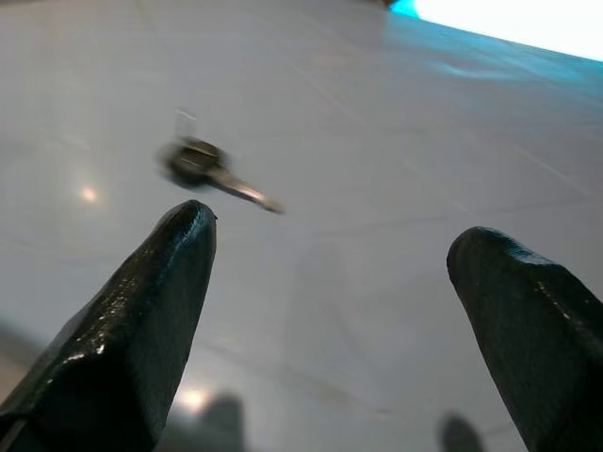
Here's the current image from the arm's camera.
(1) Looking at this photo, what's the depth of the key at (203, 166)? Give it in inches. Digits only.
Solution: 9.7
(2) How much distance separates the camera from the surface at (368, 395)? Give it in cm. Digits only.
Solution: 16.1
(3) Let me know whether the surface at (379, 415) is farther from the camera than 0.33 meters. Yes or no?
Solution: No.
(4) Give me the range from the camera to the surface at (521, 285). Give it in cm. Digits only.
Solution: 7.3
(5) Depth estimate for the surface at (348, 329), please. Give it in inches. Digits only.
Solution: 7.3
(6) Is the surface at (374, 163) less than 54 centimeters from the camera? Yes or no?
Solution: Yes.
